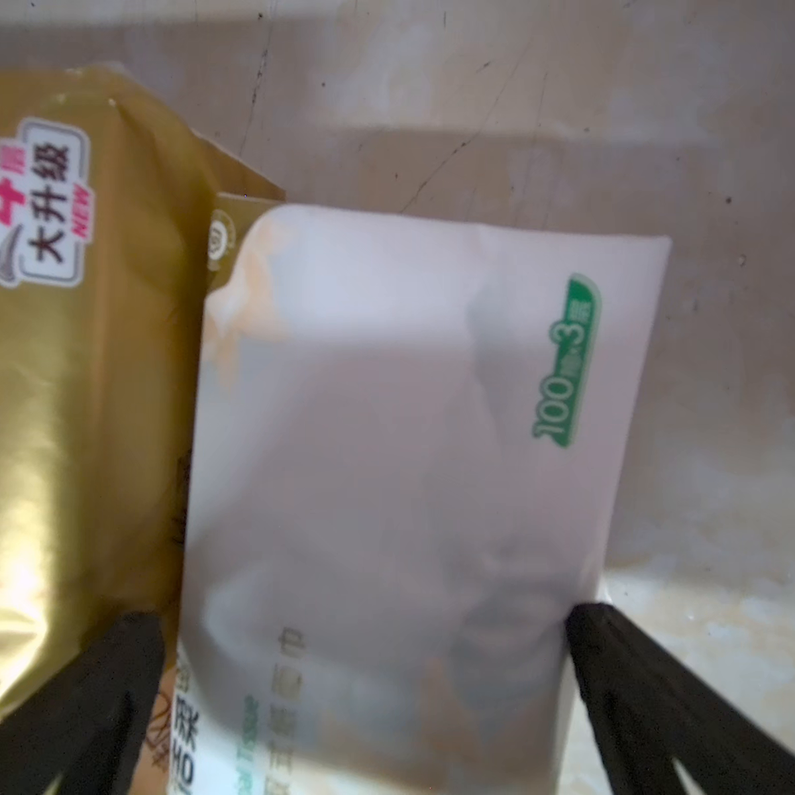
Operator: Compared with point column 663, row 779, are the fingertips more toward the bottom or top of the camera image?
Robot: The fingertips are closer to the top edge than point column 663, row 779.
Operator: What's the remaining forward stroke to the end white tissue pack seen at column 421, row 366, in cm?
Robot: About 1.5 centimeters along the axis.
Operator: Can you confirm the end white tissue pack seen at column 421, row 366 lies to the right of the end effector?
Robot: Yes
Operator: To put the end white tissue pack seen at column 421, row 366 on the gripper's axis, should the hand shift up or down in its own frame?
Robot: Move up.
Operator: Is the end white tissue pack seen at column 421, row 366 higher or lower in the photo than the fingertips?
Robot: In the photo, the end white tissue pack seen at column 421, row 366 appears higher than the fingertips.
